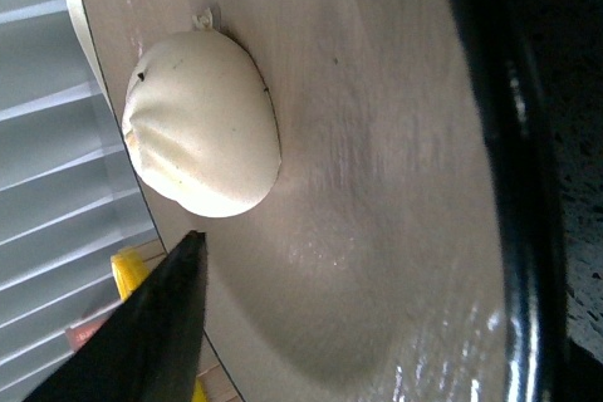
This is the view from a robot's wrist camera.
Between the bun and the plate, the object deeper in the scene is the bun.
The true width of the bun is 4.4cm.
